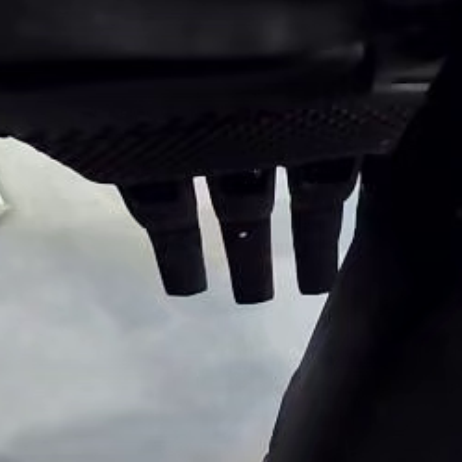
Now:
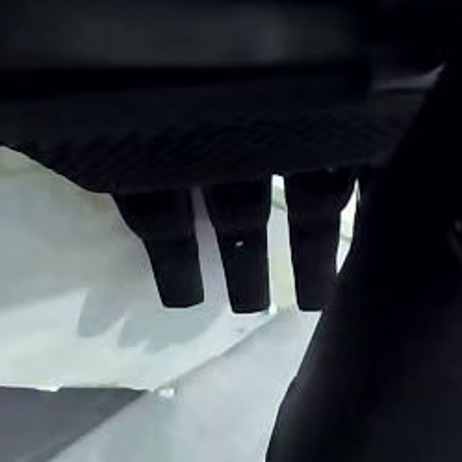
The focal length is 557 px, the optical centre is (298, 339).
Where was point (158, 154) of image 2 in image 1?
on the gripper
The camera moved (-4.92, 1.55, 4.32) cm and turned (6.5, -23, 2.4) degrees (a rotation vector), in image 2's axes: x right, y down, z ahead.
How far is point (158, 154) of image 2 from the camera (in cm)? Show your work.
In image 1: it moves with the camera, so can't triangulate
Depth: about 7.1 cm
